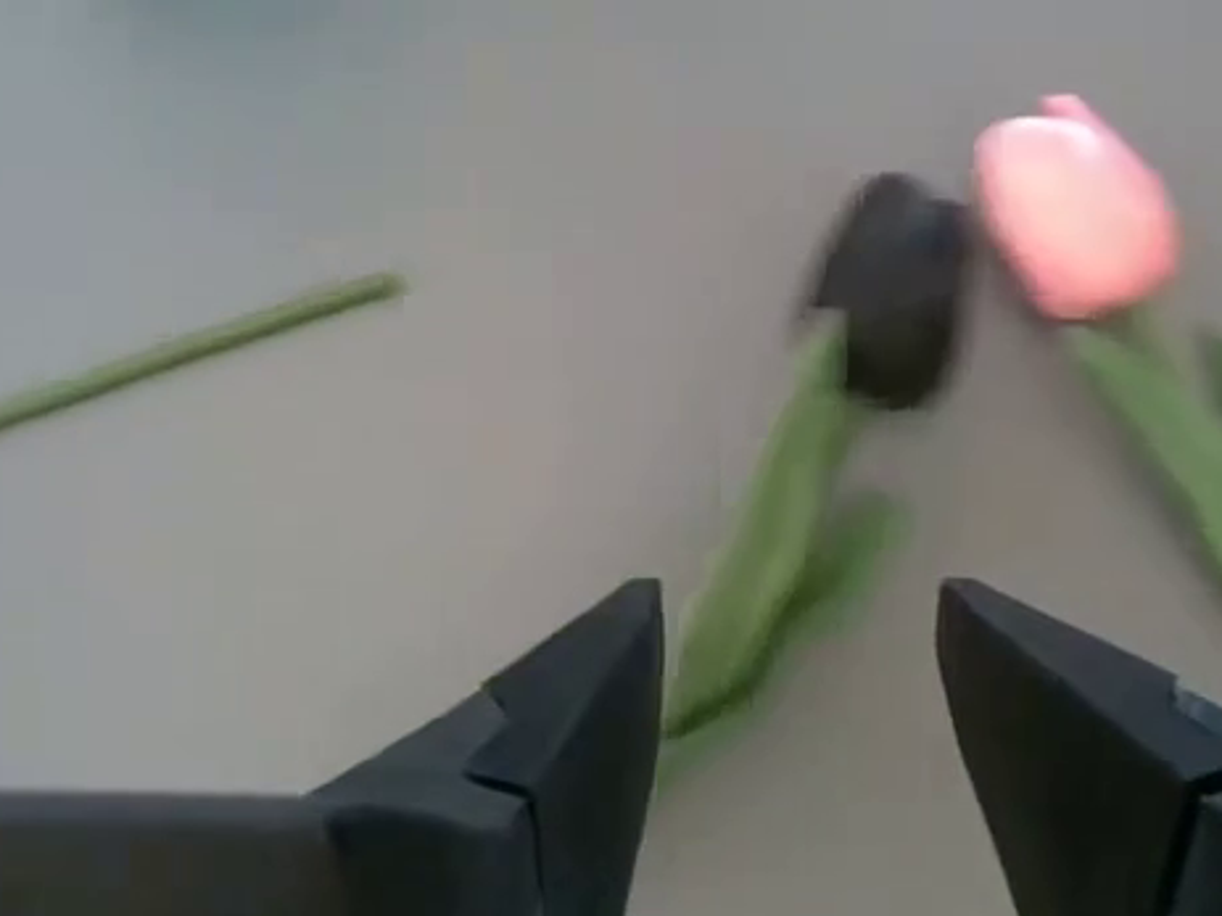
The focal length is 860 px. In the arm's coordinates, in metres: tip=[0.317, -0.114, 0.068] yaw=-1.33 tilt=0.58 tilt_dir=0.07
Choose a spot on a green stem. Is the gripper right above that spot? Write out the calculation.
Green stem: at (48, 397)
Where the gripper would land: (744, 649)
Gap right in the image ~ -0.148 m
Gap up in the image ~ 0.052 m
Image right, in the arm's axes = (cos(yaw), sin(yaw)) = (cos(-1.33), sin(-1.33)) = (0.238, -0.971)
Image up, in the arm's axes = (-sin(yaw), cos(yaw)) = (0.971, 0.238)
Move = gap right * image right + gap up * image up = -0.148 * (0.238, -0.971) + 0.052 * (0.971, 0.238) = (0.015, 0.156) m
Target = tip + move = (0.317, -0.114) + (0.015, 0.156) = (0.332, 0.042) m
Distance to move = sqrt(0.015**2 + 0.156**2) = 0.157 m
Lined up (within 0.02 m)? 0.157 >= 0.02, so no
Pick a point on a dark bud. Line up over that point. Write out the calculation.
Dark bud: at (888, 278)
Where the gripper would land: (744, 649)
Gap right in the image ~ 0.027 m
Gap up in the image ~ 0.073 m
Image right, in the arm's axes = (cos(yaw), sin(yaw)) = (cos(-1.33), sin(-1.33)) = (0.238, -0.971)
Image up, in the arm's axes = (-sin(yaw), cos(yaw)) = (0.971, 0.238)
Move = gap right * image right + gap up * image up = 0.027 * (0.238, -0.971) + 0.073 * (0.971, 0.238) = (0.077, -0.009) m
Target = tip + move = (0.317, -0.114) + (0.077, -0.009) = (0.394, -0.123) m
Distance to move = sqrt(0.077**2 + (-0.009)**2) = 0.078 m
Lined up already (within 0.02 m)? 0.078 >= 0.02, so no
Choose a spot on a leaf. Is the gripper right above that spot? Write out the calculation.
Leaf: at (748, 592)
Where the gripper would land: (744, 649)
Gap right in the image ~ 0.001 m
Gap up in the image ~ 0.011 m
Image right, in the arm's axes = (cos(yaw), sin(yaw)) = (cos(-1.33), sin(-1.33)) = (0.238, -0.971)
Image up, in the arm's axes = (-sin(yaw), cos(yaw)) = (0.971, 0.238)
Move = gap right * image right + gap up * image up = 0.001 * (0.238, -0.971) + 0.011 * (0.971, 0.238) = (0.011, 0.002) m
Target = tip + move = (0.317, -0.114) + (0.011, 0.002) = (0.328, -0.112) m
Distance to move = sqrt(0.011**2 + 0.002**2) = 0.011 m
Lined up (within 0.02 m)? 0.011 < 0.02, so yes
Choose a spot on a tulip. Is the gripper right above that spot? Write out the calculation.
Tulip: at (1075, 207)
Where the gripper would land: (744, 649)
Gap right in the image ~ 0.069 m
Gap up in the image ~ 0.091 m
Image right, in the arm's axes = (cos(yaw), sin(yaw)) = (cos(-1.33), sin(-1.33)) = (0.238, -0.971)
Image up, in the arm's axes = (-sin(yaw), cos(yaw)) = (0.971, 0.238)
Move = gap right * image right + gap up * image up = 0.069 * (0.238, -0.971) + 0.091 * (0.971, 0.238) = (0.105, -0.045) m
Target = tip + move = (0.317, -0.114) + (0.105, -0.045) = (0.422, -0.159) m
Distance to move = sqrt(0.105**2 + (-0.045)**2) = 0.114 m
Lined up (within 0.02 m)? 0.114 >= 0.02, so no
